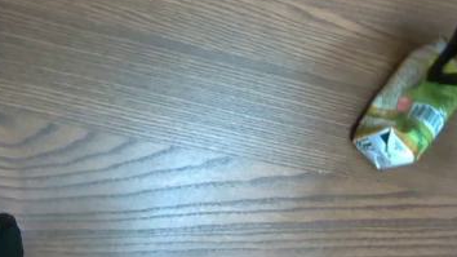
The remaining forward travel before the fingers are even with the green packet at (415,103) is 10.1 in.
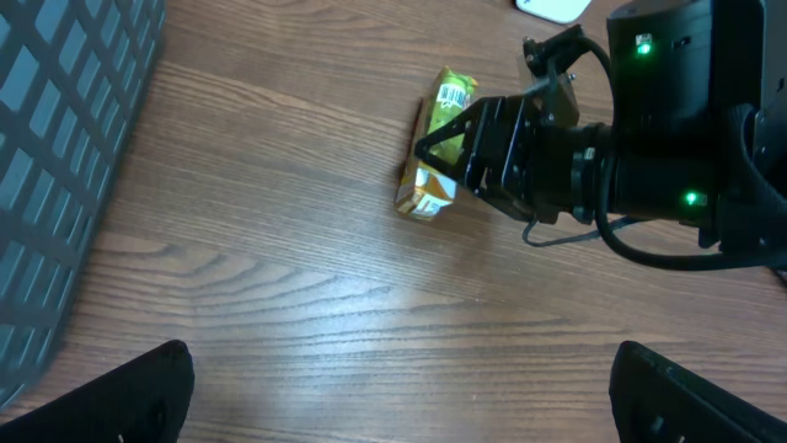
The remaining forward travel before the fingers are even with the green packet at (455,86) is 12.8 in.
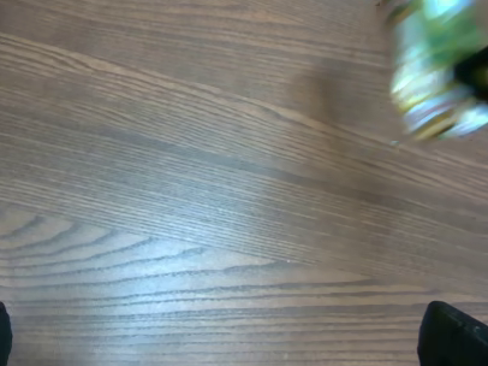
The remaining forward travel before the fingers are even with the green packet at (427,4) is 10.7 in.
